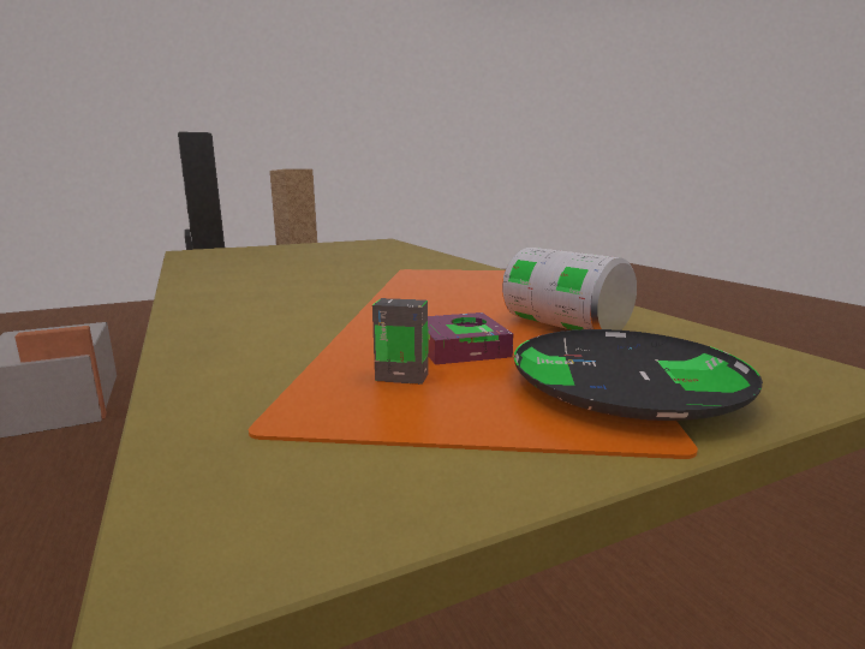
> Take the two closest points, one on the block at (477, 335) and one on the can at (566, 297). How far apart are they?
Approx. 4 centimeters
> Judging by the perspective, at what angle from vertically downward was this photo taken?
Approx. 74 deg
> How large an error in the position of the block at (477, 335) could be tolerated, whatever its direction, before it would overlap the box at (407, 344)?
Approx. 2 centimeters
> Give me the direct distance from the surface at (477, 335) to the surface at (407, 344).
Approx. 7 centimeters
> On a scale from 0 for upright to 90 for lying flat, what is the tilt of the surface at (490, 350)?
Approx. 0 deg
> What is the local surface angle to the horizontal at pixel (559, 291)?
Approx. 80 deg
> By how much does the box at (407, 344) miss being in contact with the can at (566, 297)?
Approx. 15 centimeters
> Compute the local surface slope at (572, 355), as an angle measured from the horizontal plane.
Approx. 2 deg
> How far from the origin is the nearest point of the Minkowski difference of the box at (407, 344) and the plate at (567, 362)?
Approx. 6 centimeters
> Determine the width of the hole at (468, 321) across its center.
Approx. 3 centimeters
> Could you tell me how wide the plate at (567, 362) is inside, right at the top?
Approx. 16 centimeters
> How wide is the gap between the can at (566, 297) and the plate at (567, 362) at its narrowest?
Approx. 1 centimeter
